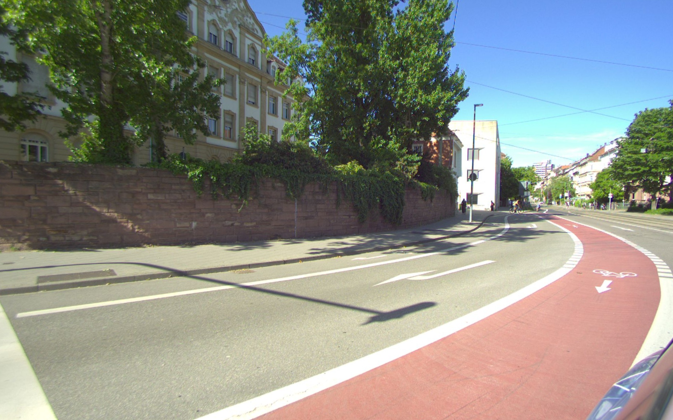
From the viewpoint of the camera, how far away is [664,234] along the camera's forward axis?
55.8 feet

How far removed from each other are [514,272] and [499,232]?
12412mm

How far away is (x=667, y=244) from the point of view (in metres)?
13.2

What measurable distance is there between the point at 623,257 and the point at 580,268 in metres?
2.91

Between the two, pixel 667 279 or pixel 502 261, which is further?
pixel 502 261

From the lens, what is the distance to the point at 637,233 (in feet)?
58.2

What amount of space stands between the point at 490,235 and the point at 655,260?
25.3 ft

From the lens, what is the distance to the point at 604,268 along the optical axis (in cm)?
831

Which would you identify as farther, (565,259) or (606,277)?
(565,259)

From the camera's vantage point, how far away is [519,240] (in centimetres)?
1482

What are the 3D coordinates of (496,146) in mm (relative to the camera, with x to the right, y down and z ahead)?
(26780, -9434, 54614)

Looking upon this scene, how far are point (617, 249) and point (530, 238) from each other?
3.86m

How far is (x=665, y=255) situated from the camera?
1044cm

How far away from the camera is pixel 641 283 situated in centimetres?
674

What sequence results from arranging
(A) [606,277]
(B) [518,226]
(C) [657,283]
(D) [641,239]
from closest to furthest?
(C) [657,283], (A) [606,277], (D) [641,239], (B) [518,226]

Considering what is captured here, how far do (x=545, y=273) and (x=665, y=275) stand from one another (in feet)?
7.75

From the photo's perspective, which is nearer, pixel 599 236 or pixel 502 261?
pixel 502 261

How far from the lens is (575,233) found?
1782 centimetres

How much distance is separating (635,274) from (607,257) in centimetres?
286

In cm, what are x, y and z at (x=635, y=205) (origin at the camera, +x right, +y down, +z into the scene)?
(5588, -79, 6271)

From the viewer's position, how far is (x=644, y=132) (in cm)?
5145

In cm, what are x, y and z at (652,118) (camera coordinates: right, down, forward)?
(4897, -1317, 5190)

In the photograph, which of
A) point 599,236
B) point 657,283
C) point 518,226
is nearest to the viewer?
point 657,283
